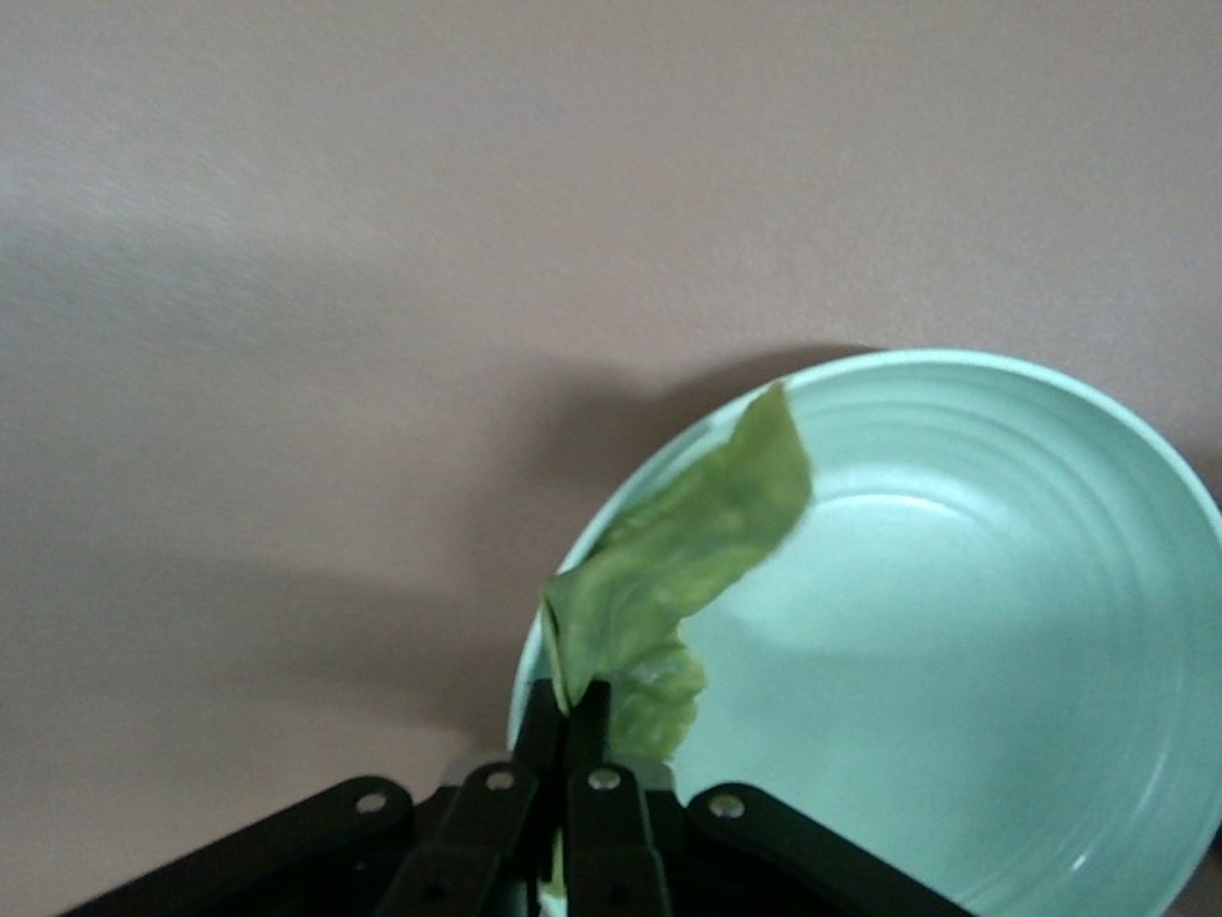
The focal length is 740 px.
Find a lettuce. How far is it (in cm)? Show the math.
Location: (678, 574)
Opposite edges: (605, 681), (760, 394)
Span in the image = √((760 − 605)² + (681 − 394)²) = 326 px
Actual span ≈ 7.1 cm
Distance = focal length × actual span ÷ span in the image = 740 × 7.1 ÷ 326 = 16.1 cm
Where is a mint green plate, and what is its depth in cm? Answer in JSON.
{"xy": [995, 686], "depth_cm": 20.3}
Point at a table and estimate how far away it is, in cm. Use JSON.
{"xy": [382, 285], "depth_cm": 17.5}
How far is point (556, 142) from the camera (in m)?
0.17
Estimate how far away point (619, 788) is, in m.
0.12
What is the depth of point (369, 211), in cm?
17.2
